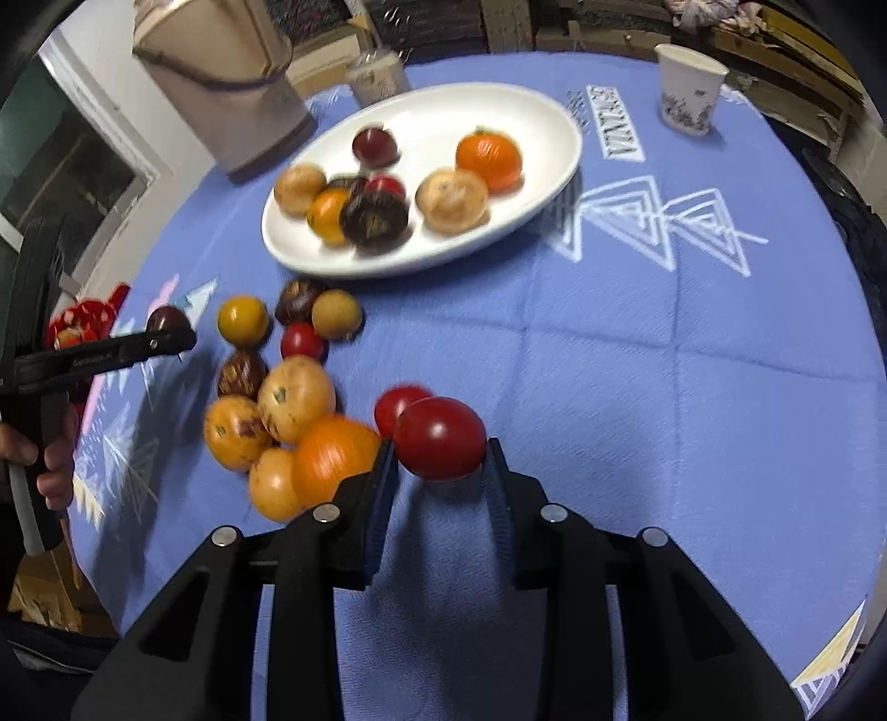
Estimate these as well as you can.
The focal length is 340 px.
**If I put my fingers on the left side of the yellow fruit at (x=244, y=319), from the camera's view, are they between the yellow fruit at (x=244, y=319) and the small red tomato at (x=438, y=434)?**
no

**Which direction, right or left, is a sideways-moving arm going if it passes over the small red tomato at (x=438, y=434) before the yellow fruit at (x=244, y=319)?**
left

